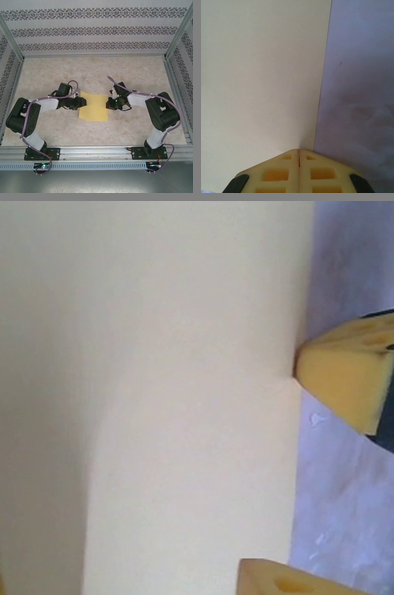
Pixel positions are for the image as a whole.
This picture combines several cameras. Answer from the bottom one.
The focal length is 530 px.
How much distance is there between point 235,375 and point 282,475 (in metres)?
0.064

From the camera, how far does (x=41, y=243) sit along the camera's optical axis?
0.110 metres

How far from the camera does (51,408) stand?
4.75 inches

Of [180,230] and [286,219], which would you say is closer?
[180,230]

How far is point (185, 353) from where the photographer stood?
157 mm

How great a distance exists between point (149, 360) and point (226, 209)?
5.4 centimetres

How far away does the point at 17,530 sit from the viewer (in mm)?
118

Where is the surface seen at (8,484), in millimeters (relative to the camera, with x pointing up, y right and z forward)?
(-19, -41, 115)

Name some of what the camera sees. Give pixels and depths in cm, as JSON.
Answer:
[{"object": "sheet", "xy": [138, 333], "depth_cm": 14.0}]

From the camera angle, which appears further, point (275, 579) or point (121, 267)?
point (121, 267)

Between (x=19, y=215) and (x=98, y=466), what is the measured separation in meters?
0.064

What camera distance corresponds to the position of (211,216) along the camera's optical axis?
6.10 inches

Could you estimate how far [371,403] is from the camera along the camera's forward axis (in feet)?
0.630

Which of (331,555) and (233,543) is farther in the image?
(331,555)

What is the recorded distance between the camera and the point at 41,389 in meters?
0.118

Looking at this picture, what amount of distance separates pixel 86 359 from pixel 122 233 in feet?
0.105

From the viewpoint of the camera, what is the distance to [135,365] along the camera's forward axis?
14.1cm

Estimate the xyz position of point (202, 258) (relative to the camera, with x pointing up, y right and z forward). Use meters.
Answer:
(0.041, 0.001, 0.155)
